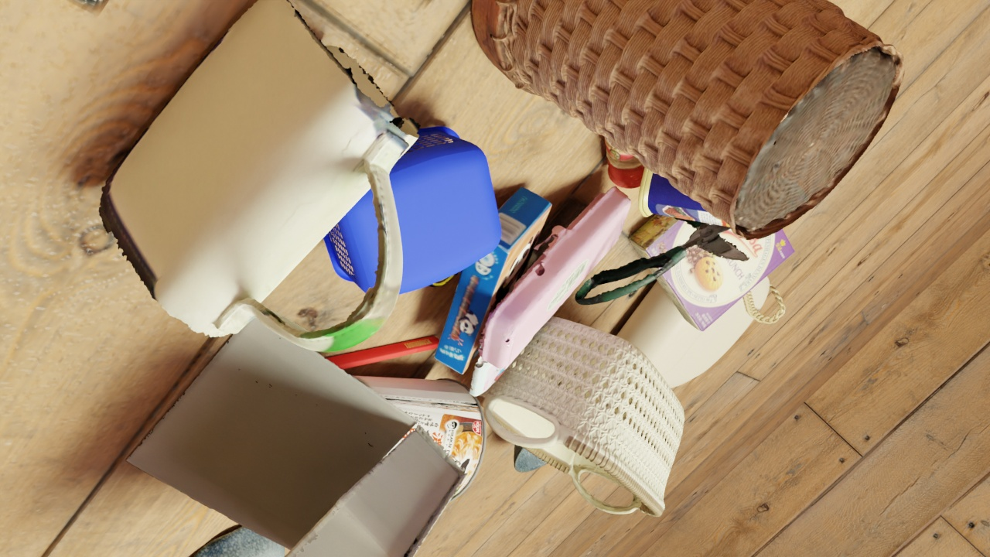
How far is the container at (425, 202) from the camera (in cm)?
47.2
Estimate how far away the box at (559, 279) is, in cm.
65.8
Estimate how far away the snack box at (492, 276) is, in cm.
61.5
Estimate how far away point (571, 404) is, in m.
0.69
